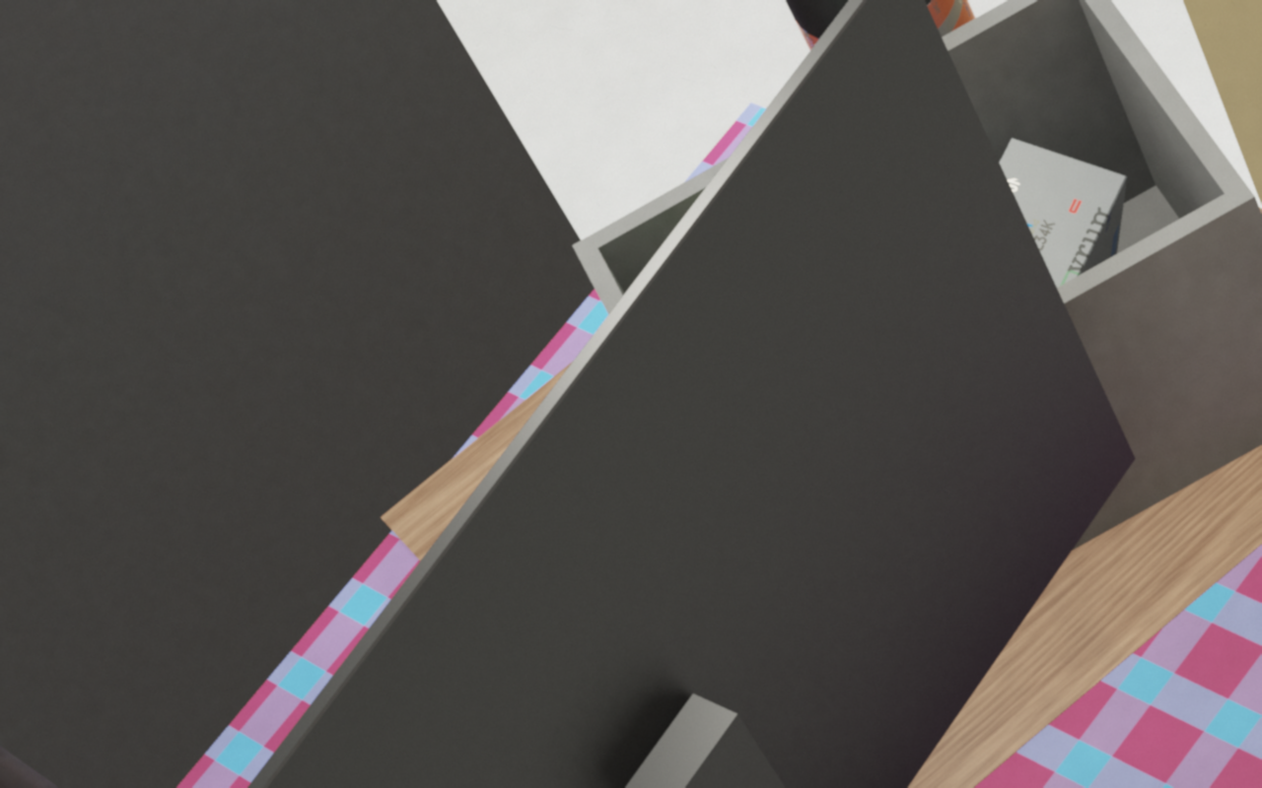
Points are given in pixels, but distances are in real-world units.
1. Checking: how far is the spot at (601, 241) from the spot at (1230, 91)?
77 centimeters.
2. distance from camera to the spot at (592, 262)?
196 centimeters.
3. Determine whether the spot at (659, 432) or the spot at (1230, 91) is closer to the camera.
The spot at (659, 432).
4. Would you say the spot at (986, 5) lies more than 100 centimeters from where the camera is?
Yep.
